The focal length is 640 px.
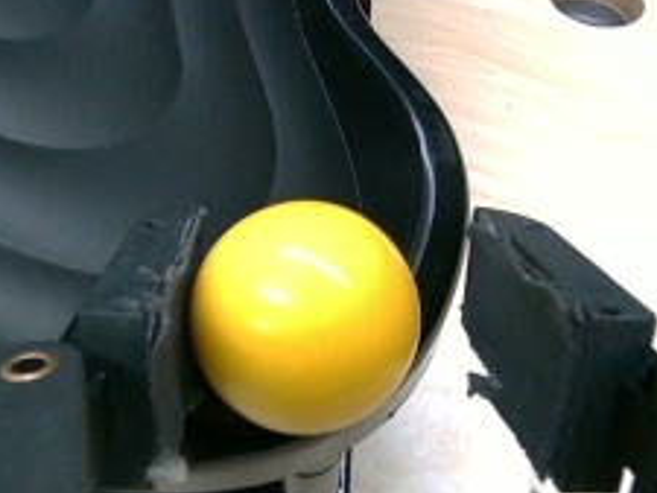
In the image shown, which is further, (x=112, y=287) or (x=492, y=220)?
(x=492, y=220)

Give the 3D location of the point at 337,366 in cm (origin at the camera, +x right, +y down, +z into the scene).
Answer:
(0.1, 1.5, 8.3)

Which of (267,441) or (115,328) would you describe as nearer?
(115,328)

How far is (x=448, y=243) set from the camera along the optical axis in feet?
0.394

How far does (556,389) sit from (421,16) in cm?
29.6

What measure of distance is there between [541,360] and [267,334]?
35mm

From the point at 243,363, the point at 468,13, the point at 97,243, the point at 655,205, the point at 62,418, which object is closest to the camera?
the point at 62,418

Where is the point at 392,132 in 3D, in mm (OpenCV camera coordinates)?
(15, -27, 151)

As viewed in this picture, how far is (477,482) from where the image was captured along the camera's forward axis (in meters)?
0.207

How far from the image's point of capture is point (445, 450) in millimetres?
212

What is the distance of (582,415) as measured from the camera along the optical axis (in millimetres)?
78

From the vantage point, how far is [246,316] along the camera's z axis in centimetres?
8.3

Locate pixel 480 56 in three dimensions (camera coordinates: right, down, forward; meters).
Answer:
(0.076, -0.096, 0.321)

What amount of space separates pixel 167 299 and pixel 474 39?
0.292 metres

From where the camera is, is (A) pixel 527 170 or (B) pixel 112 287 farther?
(A) pixel 527 170

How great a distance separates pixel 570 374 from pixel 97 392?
0.054 m

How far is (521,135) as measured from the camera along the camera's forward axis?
0.958 ft

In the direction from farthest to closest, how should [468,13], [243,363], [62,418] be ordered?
[468,13]
[243,363]
[62,418]

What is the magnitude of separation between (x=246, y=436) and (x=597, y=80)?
0.925 ft

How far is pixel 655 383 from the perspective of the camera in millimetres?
73

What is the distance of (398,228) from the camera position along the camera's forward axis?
0.430 ft

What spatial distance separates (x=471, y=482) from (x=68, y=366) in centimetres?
17.1

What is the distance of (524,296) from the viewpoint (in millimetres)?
86
